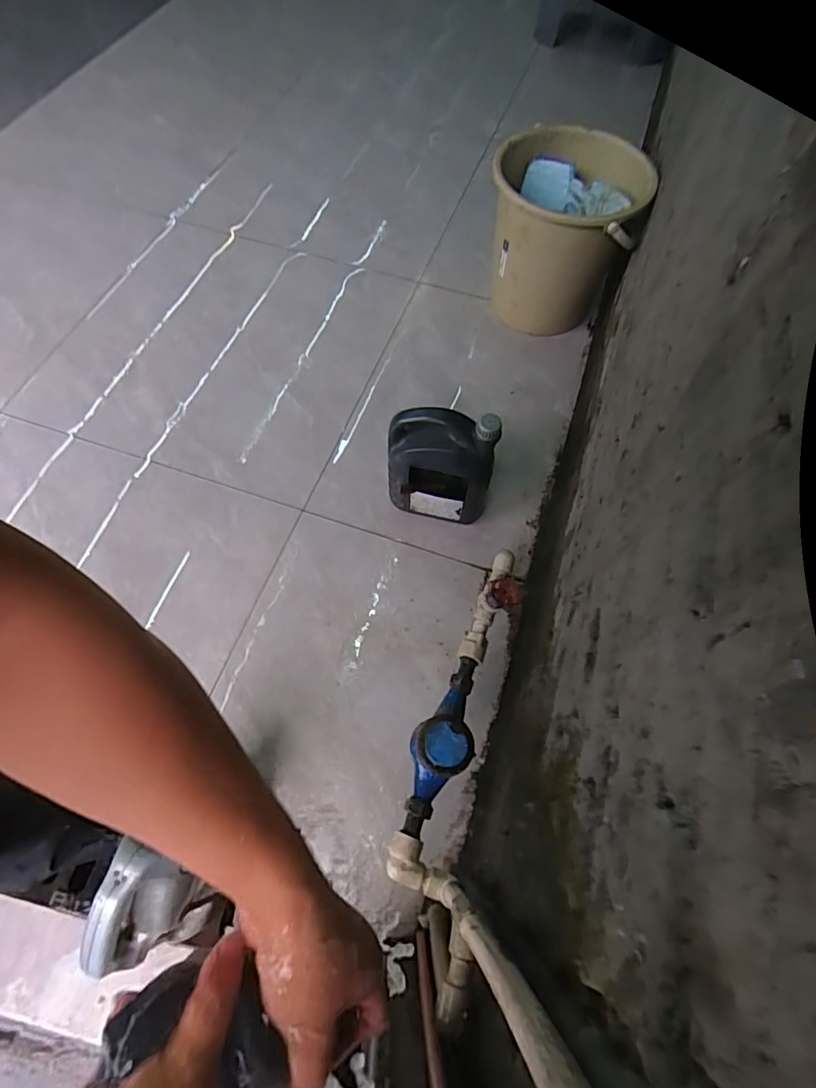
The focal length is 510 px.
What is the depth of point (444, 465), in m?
0.99
